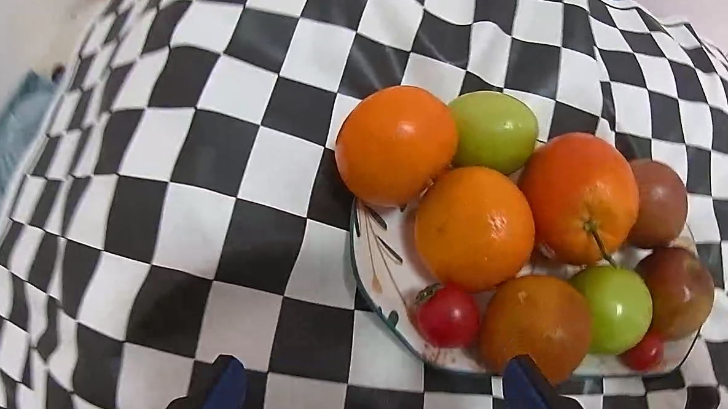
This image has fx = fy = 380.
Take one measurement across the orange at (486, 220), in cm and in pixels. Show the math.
Actual span: about 5.8 cm
Edge pixels: (420, 257), (524, 200)
Span in pixels = sqrt((524 - 420)^2 + (257 - 200)^2) = 119 px
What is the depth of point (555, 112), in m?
0.22
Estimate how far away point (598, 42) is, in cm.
24.6
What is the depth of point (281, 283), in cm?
18.3
